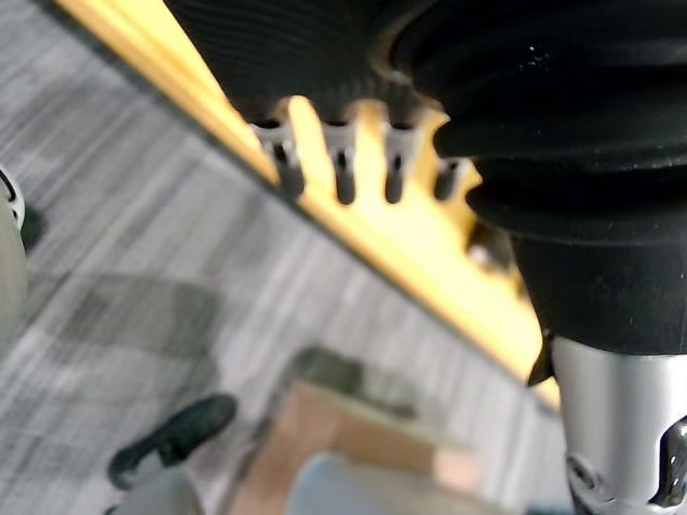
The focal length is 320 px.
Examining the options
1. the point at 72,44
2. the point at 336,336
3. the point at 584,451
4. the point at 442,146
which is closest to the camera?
the point at 442,146

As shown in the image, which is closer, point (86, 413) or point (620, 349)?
point (620, 349)

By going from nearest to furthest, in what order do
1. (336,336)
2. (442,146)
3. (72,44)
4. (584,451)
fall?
(442,146)
(584,451)
(72,44)
(336,336)

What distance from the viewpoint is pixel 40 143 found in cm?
43.3

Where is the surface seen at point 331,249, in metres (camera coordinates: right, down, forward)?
(-0.049, -0.038, 0.700)

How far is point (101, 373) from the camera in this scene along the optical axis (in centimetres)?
47.2

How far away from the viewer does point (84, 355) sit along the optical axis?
46.2 centimetres

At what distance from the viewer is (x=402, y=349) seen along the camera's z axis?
0.84 metres

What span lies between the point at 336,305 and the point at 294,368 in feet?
0.51

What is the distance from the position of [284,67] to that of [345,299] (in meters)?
0.66

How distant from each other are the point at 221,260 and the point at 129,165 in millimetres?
192

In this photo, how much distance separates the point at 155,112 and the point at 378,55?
58.5 centimetres

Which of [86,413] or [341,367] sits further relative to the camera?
[341,367]

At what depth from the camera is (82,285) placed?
46.1 centimetres

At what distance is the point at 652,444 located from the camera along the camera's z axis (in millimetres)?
71

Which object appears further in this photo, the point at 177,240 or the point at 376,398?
the point at 376,398

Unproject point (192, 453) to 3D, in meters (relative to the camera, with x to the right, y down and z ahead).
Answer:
(-0.268, 0.309, 0.542)

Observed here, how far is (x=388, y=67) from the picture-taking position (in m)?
0.06

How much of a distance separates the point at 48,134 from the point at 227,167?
23.2cm

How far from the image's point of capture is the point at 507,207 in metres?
0.06

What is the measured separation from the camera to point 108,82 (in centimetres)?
47.6

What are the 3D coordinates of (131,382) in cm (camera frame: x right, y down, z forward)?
(-33.6, 17.4, 49.3)

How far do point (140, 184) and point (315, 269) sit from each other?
0.33 m
